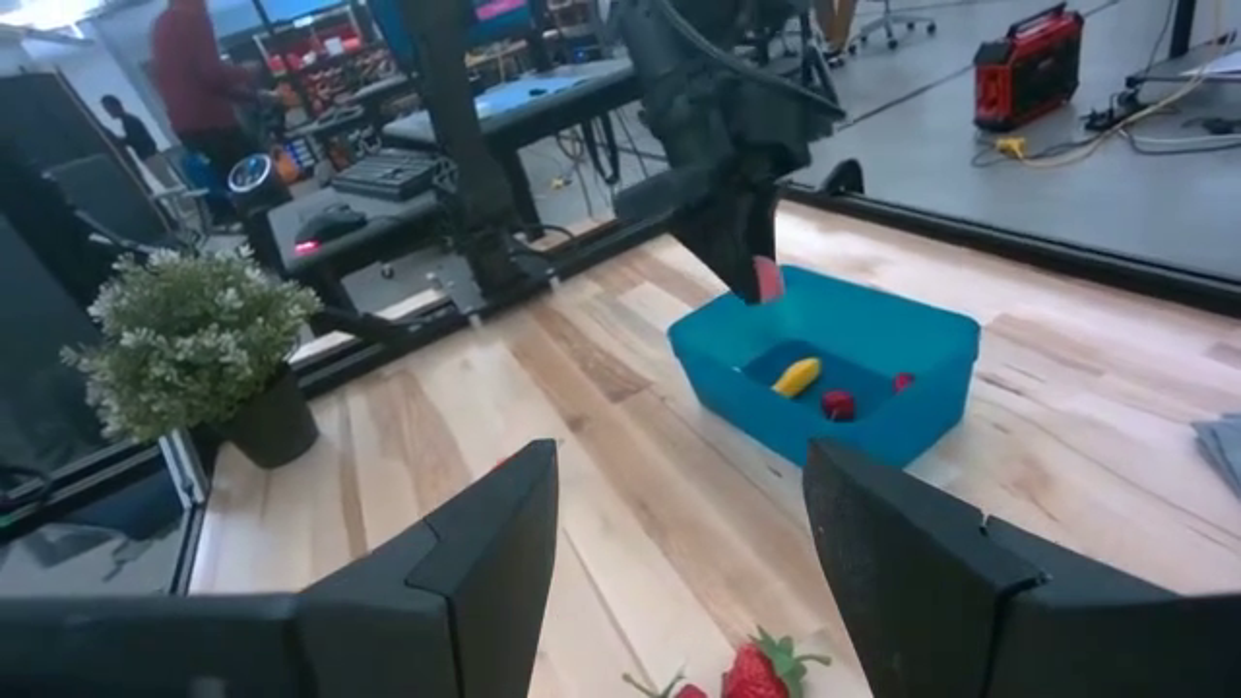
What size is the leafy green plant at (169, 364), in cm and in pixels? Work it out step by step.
Actual size ≈ 17.0 cm
Edges: (127, 434), (237, 254)
Apparent size = √((237 − 127)² + (434 − 254)²) = 211 px
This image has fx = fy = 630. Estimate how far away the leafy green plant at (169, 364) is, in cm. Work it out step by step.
Distance = focal length × actual size ÷ apparent size = 630 × 17.0 ÷ 211 = 50.8 cm
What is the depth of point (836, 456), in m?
0.095
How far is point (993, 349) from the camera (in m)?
0.457
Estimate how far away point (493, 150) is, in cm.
113.6
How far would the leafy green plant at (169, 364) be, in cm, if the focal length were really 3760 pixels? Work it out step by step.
Distance = focal length × actual size ÷ apparent size = 3760 × 17.0 ÷ 211 = 302.9 cm
